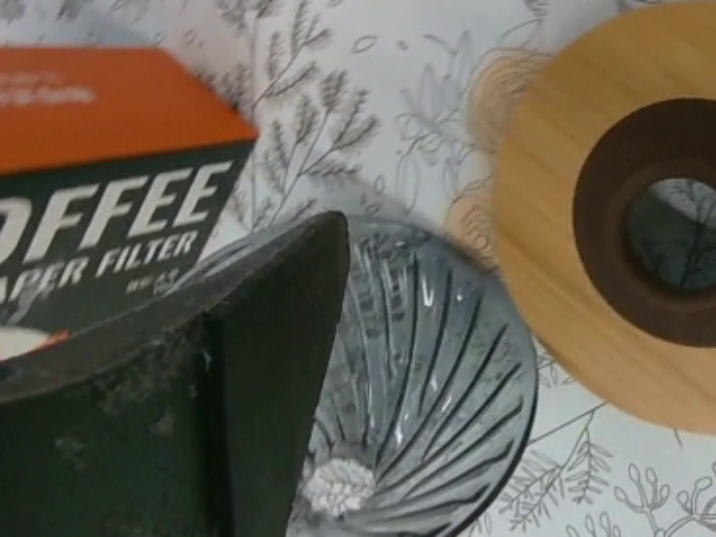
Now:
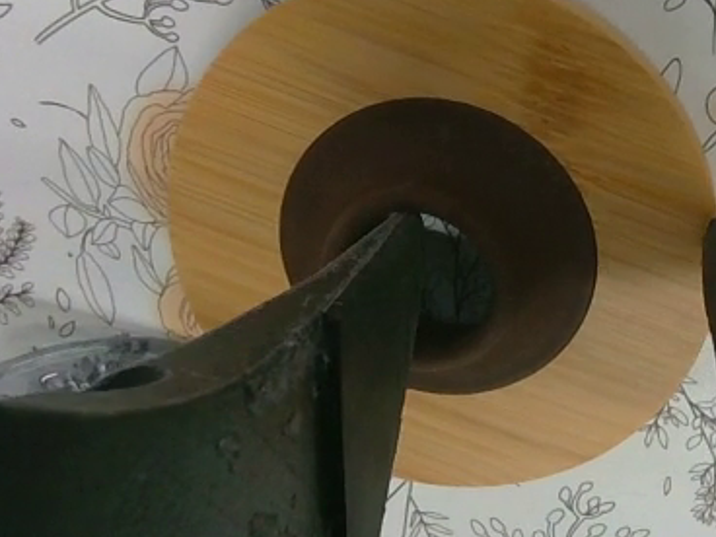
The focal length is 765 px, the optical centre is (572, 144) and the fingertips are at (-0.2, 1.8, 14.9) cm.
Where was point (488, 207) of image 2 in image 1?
out of view
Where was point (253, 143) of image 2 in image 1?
[584, 103]
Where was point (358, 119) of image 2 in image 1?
[670, 106]
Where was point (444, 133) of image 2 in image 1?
out of view
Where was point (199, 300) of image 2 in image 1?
[495, 209]
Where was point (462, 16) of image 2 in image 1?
out of view
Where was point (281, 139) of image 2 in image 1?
[605, 105]
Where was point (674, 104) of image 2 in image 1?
out of view
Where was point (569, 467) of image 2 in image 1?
out of view
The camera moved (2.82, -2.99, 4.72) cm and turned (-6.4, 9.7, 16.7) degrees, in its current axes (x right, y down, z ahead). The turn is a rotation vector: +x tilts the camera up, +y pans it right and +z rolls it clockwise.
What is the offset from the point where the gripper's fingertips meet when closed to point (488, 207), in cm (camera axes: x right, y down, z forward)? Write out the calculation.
Match in image 1: out of view, so can't triangulate
Depth ≈ 15.2 cm
Right of the camera = (x - centre x) * depth / focal length = (488 - 572) * 15.2 / 765 = -1.7 cm
Down from the camera = (y - centre y) * depth / focal length = (207 - 144) * 15.2 / 765 = 1.3 cm
Offset = (right, down, depth) - fingertips = (-1.7, 1.3, 15.2) - (-0.2, 1.8, 14.9) = (-1.5, -0.5, 0.3) cm
Between the fingers? maybe
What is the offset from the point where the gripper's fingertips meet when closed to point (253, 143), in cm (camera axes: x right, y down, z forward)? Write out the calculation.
Match in image 1: (584, 103)
Lens distortion: small
With the camera's turn undone = (584, 103) rotated by (6.4, -9.7, -16.7) degrees = (429, 34)
Shift in x = 429 - 253 = 176 px
Pixels from centre = 429 - 572 = -143 px
Depth = (focal length * move right - pixels from centre * move ahead) / shift = (765 * 2.82 - (-143) * 4.72) / 176 = (2157.3 - (-674.96)) / 176 = 2832.26 / 176 = 16.1 cm
Right of the camera = (x - centre x) * depth / focal length = (253 - 572) * 16.1 / 765 = -6.7 cm
Down from the camera = (y - centre y) * depth / focal length = (143 - 144) * 16.1 / 765 = 0.0 cm
Offset = (right, down, depth) - fingertips = (-6.7, 0.0, 16.1) - (-0.2, 1.8, 14.9) = (-6.5, -1.8, 1.2) cm
Between the fingers? no
